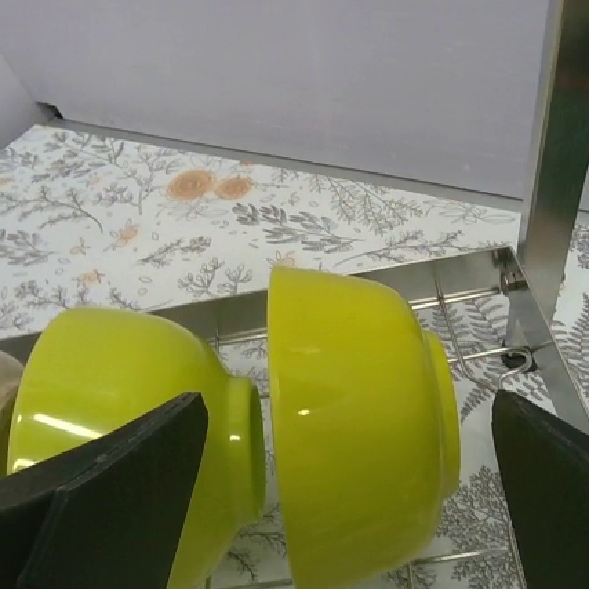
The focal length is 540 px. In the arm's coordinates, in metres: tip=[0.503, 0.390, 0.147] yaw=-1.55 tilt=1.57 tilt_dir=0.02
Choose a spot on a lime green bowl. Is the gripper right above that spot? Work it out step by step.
Lime green bowl: at (366, 422)
Going straight down, the gripper lands at: (347, 405)
Gap right in the picture: about 0.006 m
Gap up in the picture: about -0.008 m
Picture right, in the arm's axes = (cos(yaw), sin(yaw)) = (cos(-1.55), sin(-1.55)) = (0.021, -1.000)
Picture up, in the arm's axes = (-sin(yaw), cos(yaw)) = (1.000, 0.021)
Move = gap right * picture right + gap up * picture up = 0.006 * (0.021, -1.000) + (-0.008) * (1.000, 0.021) = (-0.008, -0.006) m
Target = tip + move = (0.503, 0.390) + (-0.008, -0.006) = (0.495, 0.384) m
Length of the move = sqrt((-0.008)^2 + (-0.006)^2) = 0.010 m
Lined up (within 0.02 m)? 0.010 < 0.02, so yes
